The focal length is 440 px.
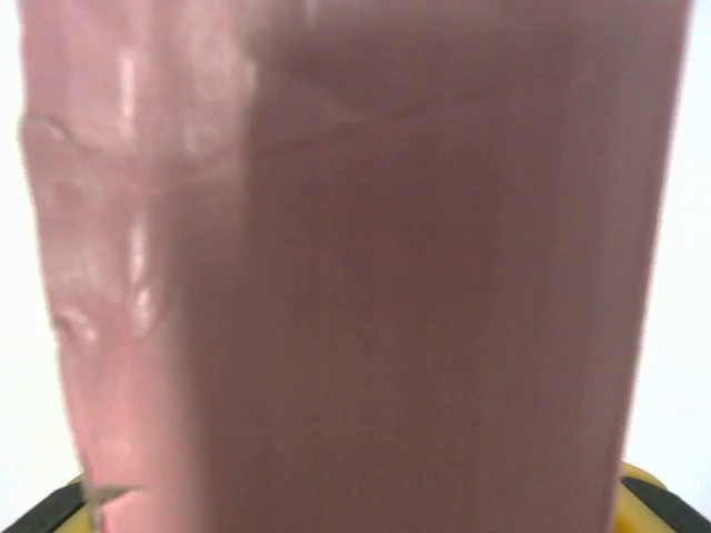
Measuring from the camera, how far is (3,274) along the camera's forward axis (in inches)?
5.68

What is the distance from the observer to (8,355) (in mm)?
148

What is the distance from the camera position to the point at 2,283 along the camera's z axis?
14.4cm

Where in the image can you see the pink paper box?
[367, 267]

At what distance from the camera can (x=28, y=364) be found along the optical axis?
15.0 centimetres

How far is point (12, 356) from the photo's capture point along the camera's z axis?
5.84 inches
